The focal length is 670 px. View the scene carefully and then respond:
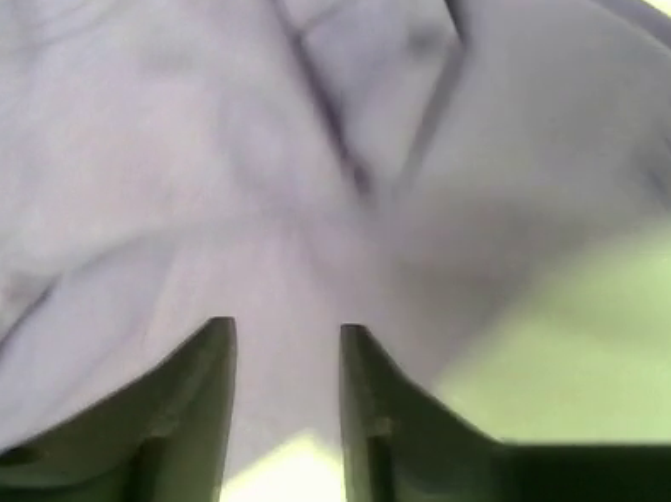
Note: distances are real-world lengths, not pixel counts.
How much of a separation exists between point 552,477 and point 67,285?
0.308 meters

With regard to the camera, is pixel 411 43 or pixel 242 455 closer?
pixel 411 43

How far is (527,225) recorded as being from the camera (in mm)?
241

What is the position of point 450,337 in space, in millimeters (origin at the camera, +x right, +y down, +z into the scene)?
(45, 34, 263)

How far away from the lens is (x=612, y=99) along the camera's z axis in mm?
219

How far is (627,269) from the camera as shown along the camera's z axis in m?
0.236

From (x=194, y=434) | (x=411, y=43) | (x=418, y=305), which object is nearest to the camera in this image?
(x=194, y=434)

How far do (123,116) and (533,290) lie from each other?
17.6 centimetres

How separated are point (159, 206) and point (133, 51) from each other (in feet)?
0.207

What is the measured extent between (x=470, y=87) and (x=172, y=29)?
114 millimetres

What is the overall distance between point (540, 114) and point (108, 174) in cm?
17.6

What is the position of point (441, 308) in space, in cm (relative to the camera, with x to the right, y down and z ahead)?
(4.1, 2.3, 26.0)

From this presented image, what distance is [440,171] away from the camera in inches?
9.56

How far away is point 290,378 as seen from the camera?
291mm

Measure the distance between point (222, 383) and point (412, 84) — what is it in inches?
6.34

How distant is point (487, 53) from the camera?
0.740 ft

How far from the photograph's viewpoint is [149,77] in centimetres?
26.3

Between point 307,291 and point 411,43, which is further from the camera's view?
point 307,291

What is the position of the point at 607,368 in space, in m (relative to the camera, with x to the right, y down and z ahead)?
(0.101, 0.044, 0.250)

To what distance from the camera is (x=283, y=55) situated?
245 millimetres

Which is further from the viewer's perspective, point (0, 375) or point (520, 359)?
point (0, 375)

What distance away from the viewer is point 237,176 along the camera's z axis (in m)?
0.266

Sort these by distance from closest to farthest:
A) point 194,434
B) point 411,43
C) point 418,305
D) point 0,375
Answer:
point 194,434 < point 411,43 < point 418,305 < point 0,375
